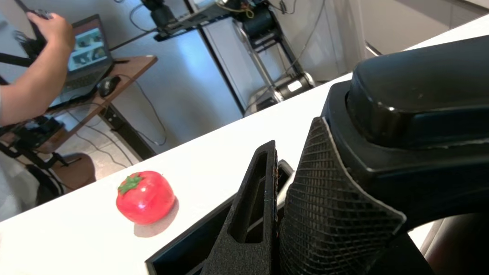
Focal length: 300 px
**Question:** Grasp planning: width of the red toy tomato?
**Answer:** 7.3cm

